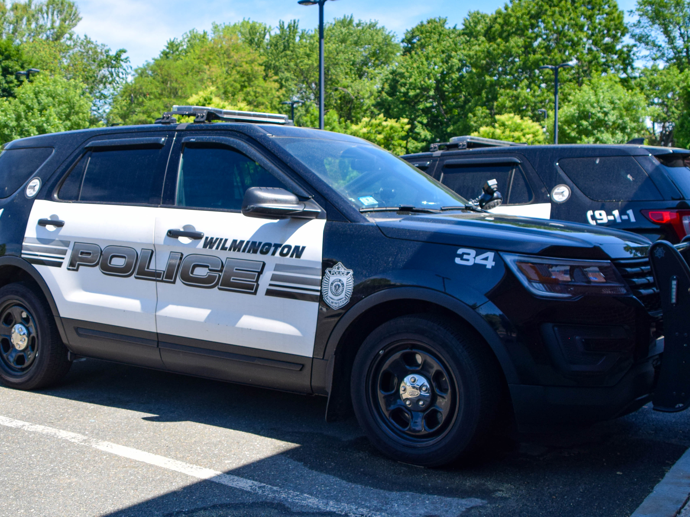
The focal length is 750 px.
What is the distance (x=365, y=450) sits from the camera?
4.17 m

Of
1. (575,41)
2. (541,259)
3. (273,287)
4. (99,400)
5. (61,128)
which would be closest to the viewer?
(541,259)

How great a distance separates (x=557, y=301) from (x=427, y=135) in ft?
152

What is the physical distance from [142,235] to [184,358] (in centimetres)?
81

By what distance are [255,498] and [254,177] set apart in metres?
1.90

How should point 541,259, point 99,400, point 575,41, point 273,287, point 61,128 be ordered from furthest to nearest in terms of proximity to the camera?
point 575,41
point 61,128
point 99,400
point 273,287
point 541,259

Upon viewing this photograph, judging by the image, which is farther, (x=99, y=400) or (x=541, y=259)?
(x=99, y=400)

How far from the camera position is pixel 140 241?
4.70m

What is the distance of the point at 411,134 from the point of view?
161 ft

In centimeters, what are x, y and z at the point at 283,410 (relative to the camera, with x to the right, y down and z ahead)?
(-41, 101, 500)

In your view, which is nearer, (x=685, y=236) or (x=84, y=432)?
(x=84, y=432)

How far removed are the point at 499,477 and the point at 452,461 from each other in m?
0.25

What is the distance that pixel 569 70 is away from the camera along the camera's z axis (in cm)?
4942

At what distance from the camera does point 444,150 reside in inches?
327

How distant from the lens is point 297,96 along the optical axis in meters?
65.8

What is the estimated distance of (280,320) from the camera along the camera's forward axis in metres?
4.16

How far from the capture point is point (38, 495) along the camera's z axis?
350 centimetres

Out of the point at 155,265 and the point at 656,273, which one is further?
the point at 155,265

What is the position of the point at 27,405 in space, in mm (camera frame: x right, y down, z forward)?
(-2139, 989, 5064)

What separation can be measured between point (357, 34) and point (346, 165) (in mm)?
75014

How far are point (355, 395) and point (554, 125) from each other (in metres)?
33.2

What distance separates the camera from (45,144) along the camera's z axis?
5.57 meters

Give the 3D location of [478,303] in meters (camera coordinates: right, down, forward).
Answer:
(0.63, 0.22, 3.57)
